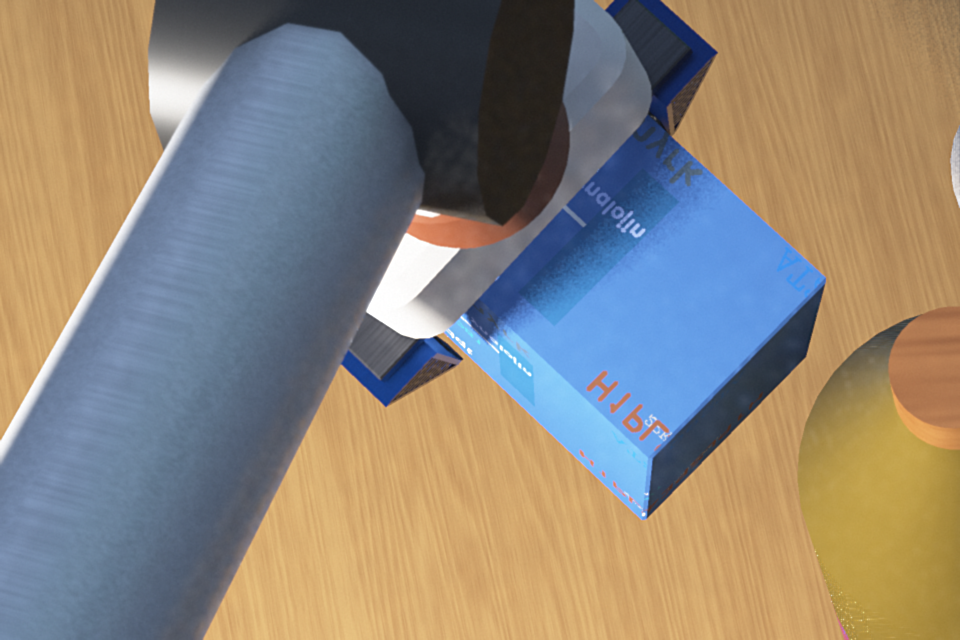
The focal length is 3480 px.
**Question:** Depth estimate for the point at (648, 489), please. Tell me briefly.
**Answer:** Approximately 896 millimeters.

**Question:** Which is nearest the camera out of the point at (495, 458) and the point at (221, 195)? Tell me briefly.
**Answer:** the point at (221, 195)

**Question:** How far off is the point at (137, 73) from whoever took this picture? Answer in a sentence.
**Answer:** The camera is 1225 millimeters from the point at (137, 73).

**Question:** How far away from the viewer does the point at (958, 155) sit? Tell me briefly.
**Answer:** 1107 millimeters from the camera.

**Question:** Is distance camera to the point at (826, 608) smaller than 1800 millimeters? (Y/N)
**Answer:** Y

